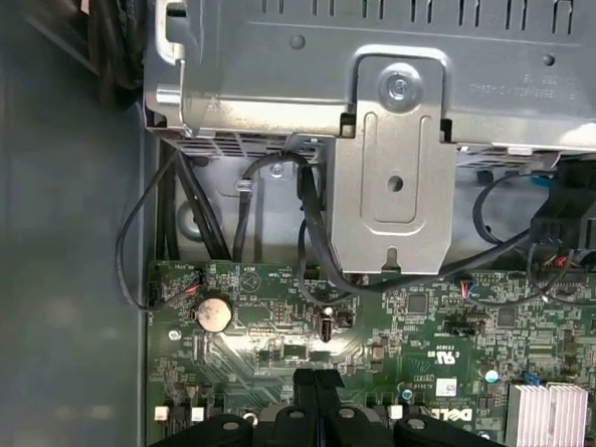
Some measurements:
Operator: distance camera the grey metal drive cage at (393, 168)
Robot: Maybe 15.7 cm.
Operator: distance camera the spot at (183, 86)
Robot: Maybe 9.4 cm.
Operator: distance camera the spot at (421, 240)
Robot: Maybe 15.9 cm.
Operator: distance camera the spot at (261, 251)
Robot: Maybe 25.3 cm.
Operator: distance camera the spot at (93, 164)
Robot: Maybe 16.2 cm.
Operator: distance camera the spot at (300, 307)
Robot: Maybe 24.1 cm.
